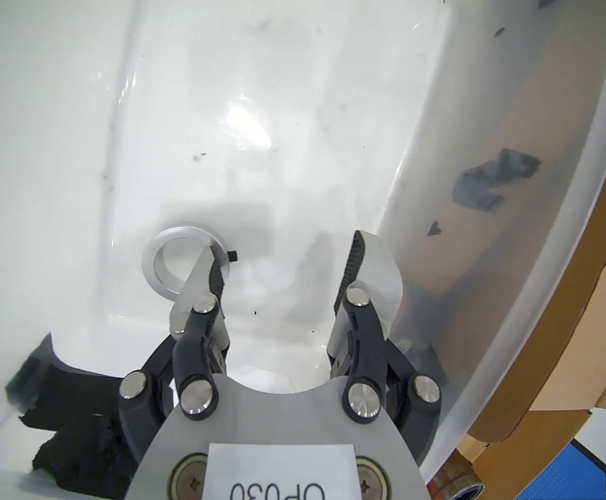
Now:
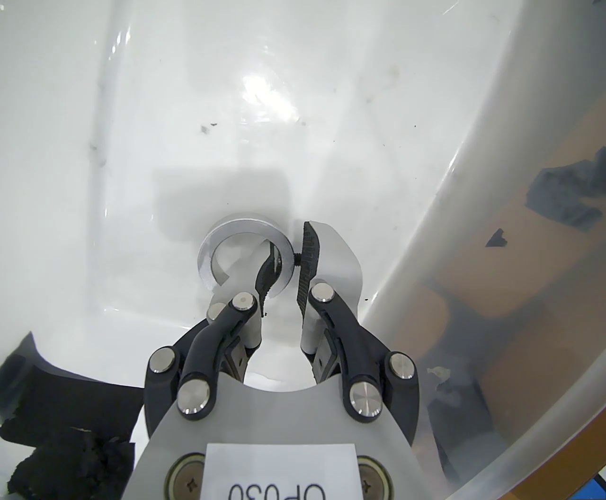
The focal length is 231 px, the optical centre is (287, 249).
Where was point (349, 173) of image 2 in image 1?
[315, 186]
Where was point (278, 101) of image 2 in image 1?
[253, 134]
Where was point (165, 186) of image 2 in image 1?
[164, 205]
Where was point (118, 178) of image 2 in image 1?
[124, 201]
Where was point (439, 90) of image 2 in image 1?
[380, 117]
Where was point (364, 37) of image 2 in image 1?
[317, 82]
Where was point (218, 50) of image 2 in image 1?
[205, 98]
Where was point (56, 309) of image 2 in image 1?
[65, 320]
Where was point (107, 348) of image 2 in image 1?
[111, 355]
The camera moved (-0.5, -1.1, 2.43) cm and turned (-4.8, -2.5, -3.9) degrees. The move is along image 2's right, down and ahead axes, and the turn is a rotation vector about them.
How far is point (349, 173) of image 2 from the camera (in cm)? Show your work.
Match in image 1: (315, 186)
Lens distortion: small
With the camera's turn undone = (315, 186) rotated by (4.8, 2.5, 3.9) degrees = (331, 167)
Parallax in x = 331 − 349 = -18 px
Pixels from centre = 331 − 287 = 44 px
Depth = (focal length × move right − pixels from centre × move ahead) ÷ parallax = (231 × (-0.5) − 44 × 2.43) ÷ (-18) = (-115.5 − 106.92) ÷ (-18) = -222.42 ÷ (-18) = 12.4 cm
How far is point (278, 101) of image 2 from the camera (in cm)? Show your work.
Match in image 1: (253, 134)
Lens distortion: small
With the camera's turn undone = (253, 134) rotated by (4.8, 2.5, 3.9) degrees = (271, 108)
Parallax in x = 271 − 278 = -7 px, too small to triangulate
Depth ≈ 10.2 cm
